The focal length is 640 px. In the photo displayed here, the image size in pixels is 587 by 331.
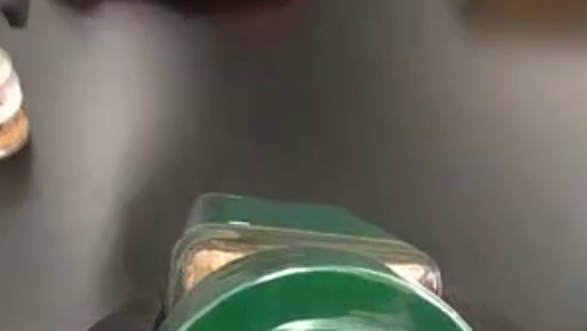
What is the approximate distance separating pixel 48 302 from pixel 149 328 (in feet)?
0.77

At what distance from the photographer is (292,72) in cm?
42.2

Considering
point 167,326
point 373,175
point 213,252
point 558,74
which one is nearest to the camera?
point 167,326

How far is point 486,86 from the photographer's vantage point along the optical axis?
0.44 m

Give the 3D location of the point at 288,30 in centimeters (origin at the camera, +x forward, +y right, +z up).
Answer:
(44.7, -0.5, 9.1)

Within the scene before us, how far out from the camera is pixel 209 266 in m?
0.10

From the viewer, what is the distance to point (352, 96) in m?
0.42

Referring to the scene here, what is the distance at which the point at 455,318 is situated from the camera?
7.6 cm

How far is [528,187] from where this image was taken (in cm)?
38.9

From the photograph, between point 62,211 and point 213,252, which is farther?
point 62,211

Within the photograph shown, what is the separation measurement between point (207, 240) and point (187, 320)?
0.03m

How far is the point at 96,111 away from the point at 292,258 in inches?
12.64

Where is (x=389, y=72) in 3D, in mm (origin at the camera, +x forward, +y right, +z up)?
(435, 62, 60)

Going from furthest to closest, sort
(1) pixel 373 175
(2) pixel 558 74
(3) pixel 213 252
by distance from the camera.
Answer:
(2) pixel 558 74 > (1) pixel 373 175 > (3) pixel 213 252

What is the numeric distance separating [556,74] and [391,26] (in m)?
0.12

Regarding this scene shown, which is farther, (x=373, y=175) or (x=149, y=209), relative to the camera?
(x=373, y=175)

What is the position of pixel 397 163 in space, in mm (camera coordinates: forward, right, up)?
(385, 60, 1)

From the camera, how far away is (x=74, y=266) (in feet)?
1.02

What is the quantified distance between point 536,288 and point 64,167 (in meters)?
0.26

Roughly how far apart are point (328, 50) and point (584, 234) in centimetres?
19.4

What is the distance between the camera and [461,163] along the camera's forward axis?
394mm

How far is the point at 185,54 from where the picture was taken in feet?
1.37
